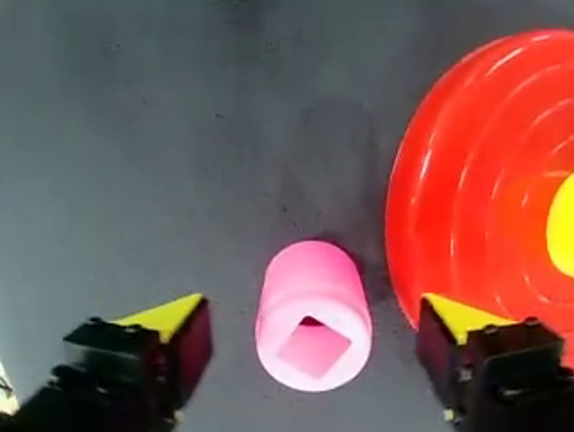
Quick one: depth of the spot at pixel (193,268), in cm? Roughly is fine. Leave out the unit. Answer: 16
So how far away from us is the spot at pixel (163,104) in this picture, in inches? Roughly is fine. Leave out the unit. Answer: 6
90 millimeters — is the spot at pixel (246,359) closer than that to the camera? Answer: no
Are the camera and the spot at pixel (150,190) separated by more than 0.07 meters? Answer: yes
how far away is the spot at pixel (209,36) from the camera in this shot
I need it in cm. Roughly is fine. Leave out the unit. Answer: 14
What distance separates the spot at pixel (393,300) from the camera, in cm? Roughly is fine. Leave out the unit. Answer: 15
